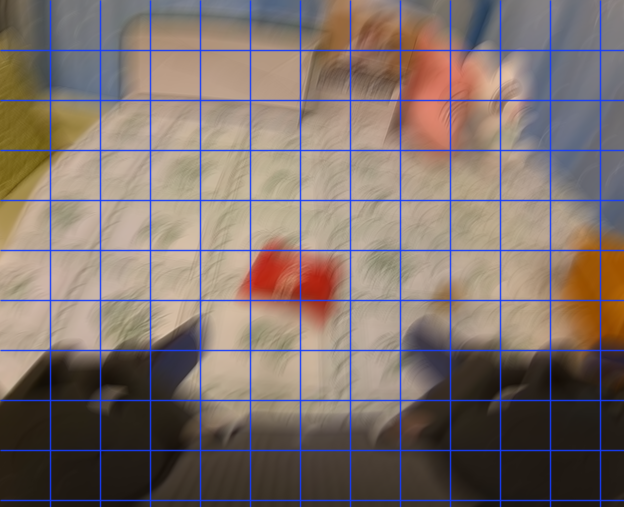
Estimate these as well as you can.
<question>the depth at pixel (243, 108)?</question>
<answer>Roughly 0.447 m.</answer>
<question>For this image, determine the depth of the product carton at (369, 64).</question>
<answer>Roughly 0.430 m.</answer>
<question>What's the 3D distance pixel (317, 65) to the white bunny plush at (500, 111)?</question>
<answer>Roughly 0.287 m.</answer>
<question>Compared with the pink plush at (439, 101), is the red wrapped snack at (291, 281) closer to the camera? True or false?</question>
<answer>True.</answer>
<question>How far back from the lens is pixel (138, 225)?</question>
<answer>Roughly 0.272 m.</answer>
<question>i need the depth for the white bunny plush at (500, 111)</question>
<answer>Roughly 0.448 m.</answer>
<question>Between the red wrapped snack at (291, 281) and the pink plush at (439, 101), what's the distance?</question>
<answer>Roughly 0.390 m.</answer>
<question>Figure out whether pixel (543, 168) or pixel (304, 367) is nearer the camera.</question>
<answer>Pixel (304, 367).</answer>
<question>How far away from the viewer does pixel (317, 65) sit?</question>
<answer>Roughly 0.417 m.</answer>
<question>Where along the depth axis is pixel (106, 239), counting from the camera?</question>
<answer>Roughly 0.254 m.</answer>
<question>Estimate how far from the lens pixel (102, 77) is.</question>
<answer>Roughly 0.826 m.</answer>
